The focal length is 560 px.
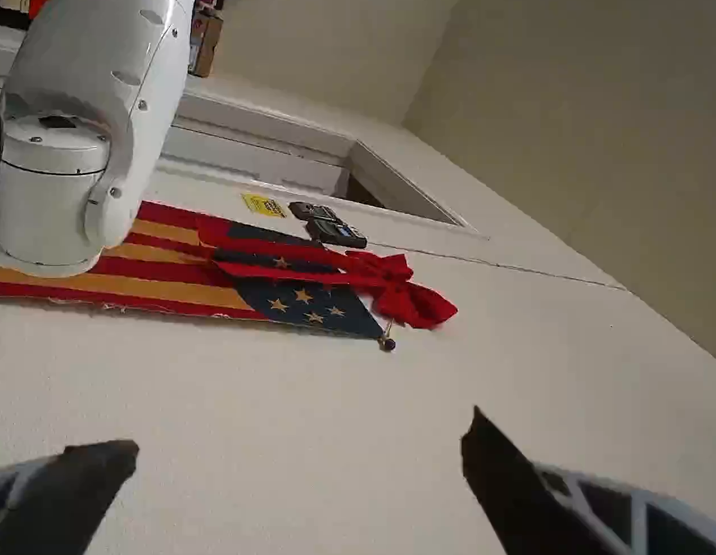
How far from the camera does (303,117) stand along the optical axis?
235.3 cm

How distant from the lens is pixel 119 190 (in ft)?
1.17

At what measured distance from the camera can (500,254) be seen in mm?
1702

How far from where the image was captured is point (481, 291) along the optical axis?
1363 mm

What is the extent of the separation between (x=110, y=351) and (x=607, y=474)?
0.77 meters

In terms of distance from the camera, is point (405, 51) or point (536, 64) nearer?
point (536, 64)

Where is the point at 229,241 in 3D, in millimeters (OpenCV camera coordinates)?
(-236, -72, 1014)

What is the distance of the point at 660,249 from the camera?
1.88 m

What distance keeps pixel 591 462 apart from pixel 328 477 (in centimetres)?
49.4

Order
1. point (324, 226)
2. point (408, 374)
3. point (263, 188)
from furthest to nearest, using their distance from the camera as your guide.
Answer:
point (263, 188)
point (324, 226)
point (408, 374)

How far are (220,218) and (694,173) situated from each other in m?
1.55

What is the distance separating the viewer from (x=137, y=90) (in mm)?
355

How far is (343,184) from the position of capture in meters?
2.52

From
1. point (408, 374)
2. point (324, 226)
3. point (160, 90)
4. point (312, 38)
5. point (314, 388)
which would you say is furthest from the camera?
point (312, 38)

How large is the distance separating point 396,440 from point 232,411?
0.23m

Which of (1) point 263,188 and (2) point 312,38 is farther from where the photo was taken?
(2) point 312,38

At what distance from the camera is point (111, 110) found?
0.35 metres

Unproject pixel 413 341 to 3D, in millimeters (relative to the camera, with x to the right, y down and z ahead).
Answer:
(102, 112, 999)

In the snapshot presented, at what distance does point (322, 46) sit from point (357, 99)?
0.35 metres

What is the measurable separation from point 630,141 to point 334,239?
4.355 ft

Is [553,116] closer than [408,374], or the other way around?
[408,374]

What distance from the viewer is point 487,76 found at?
2615 millimetres

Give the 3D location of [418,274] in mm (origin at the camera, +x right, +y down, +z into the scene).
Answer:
(145, -11, 1307)
